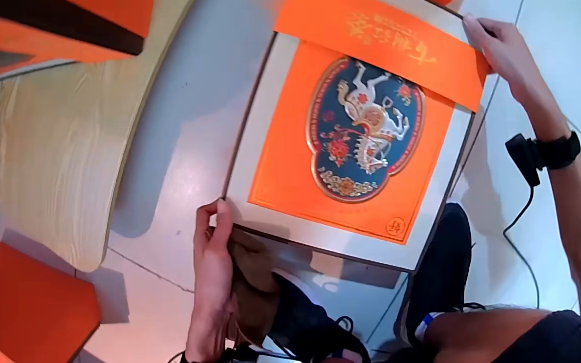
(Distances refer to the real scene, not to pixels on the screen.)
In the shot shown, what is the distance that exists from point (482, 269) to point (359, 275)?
0.855 feet

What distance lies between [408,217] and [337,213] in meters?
0.092

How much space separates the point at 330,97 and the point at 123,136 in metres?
0.259

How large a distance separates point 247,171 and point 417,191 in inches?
8.27

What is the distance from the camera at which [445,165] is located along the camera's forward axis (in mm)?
351

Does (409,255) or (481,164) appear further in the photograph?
(481,164)

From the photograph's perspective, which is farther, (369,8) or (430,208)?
(430,208)

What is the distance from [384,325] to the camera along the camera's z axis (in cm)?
52.3

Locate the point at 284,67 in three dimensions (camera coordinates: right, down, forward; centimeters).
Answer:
(-0.9, -12.9, 33.3)

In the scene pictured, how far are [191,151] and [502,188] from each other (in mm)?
534

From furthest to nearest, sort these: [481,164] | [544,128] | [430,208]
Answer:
[481,164], [430,208], [544,128]

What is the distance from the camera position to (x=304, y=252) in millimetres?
490

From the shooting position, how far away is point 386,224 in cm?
37.0

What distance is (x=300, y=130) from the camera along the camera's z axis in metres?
0.346

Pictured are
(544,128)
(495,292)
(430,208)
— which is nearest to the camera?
(544,128)

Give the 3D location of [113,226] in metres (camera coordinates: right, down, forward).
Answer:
(-0.335, 0.086, 0.505)

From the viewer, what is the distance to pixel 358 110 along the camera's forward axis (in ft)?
1.119

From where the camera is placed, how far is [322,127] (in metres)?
0.344

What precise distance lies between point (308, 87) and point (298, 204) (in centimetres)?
13.6

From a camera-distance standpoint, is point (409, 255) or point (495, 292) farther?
point (495, 292)

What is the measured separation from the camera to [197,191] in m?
0.461

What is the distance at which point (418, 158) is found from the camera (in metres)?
0.352

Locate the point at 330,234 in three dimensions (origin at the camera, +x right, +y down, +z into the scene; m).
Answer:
(0.047, 0.065, 0.371)
